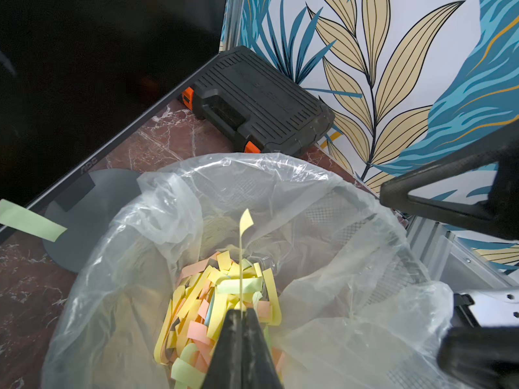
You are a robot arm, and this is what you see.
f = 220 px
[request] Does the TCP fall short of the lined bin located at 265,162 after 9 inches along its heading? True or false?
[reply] false
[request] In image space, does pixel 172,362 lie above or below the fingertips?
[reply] In the photo, pixel 172,362 is below the fingertips.
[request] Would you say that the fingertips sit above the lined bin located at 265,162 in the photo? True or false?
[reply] False.
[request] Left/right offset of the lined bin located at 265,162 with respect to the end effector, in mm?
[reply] About 22 millimetres to the right, I think.
